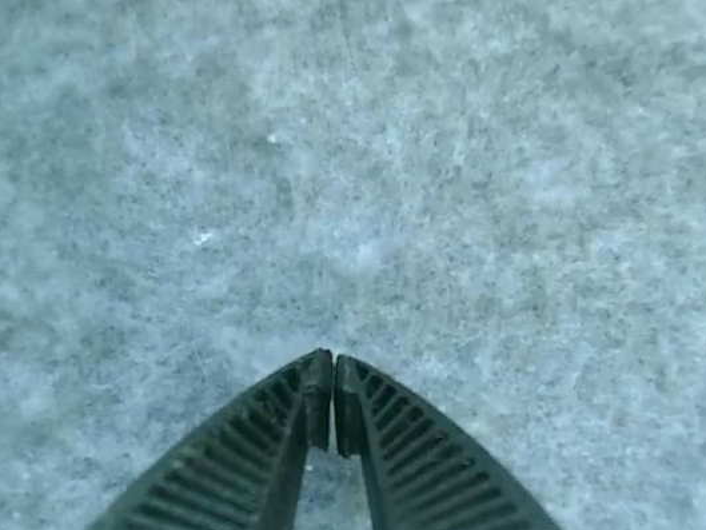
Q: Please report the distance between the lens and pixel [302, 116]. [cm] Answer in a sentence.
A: Pixel [302, 116] sits about 14.4 cm away.
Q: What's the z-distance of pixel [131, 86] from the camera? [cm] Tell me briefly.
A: 15.0 cm.
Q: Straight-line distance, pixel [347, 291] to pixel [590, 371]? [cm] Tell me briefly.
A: 5.6 cm
